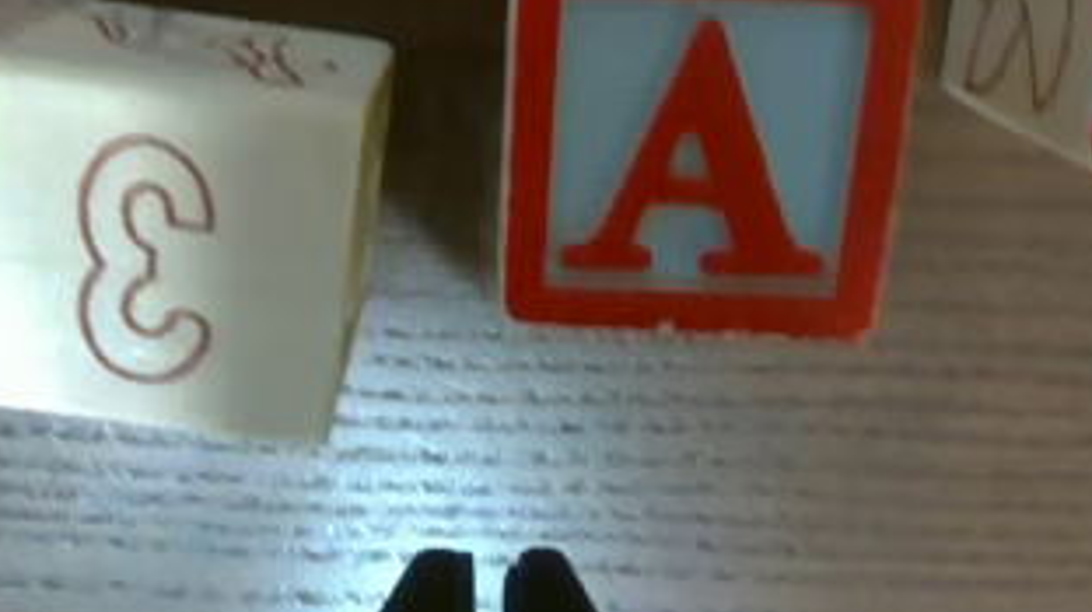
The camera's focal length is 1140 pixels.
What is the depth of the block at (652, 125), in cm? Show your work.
True span ≈ 2.9 cm
Edges: (510, 117), (901, 140)
Span in the image = √((901 − 510)² + (140 − 117)²) = 392 px
Distance from the camera = focal length × true span ÷ span in the image = 1140 × 2.9 ÷ 392 = 8.4 cm
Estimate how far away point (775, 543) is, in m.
0.130
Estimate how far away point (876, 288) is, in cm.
8.8
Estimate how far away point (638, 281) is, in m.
0.088
